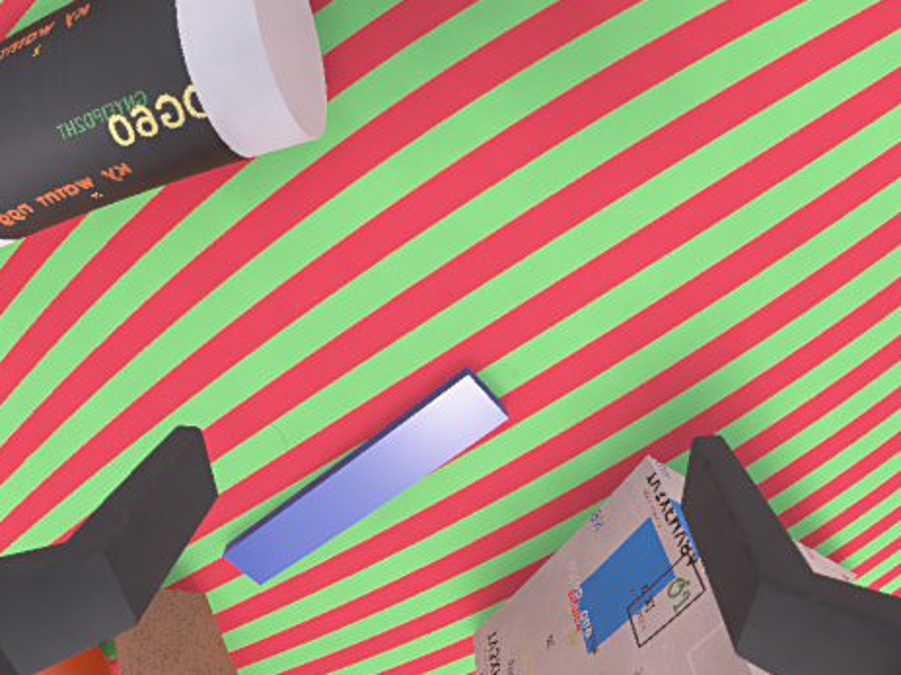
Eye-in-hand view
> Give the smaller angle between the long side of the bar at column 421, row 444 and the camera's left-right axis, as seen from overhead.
About 40°.
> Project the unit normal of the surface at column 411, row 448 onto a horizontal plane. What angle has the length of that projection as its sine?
About 0°.
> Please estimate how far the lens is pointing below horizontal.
About 67°.
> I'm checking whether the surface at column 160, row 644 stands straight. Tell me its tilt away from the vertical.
About 0°.
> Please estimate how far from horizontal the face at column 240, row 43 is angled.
About 8°.
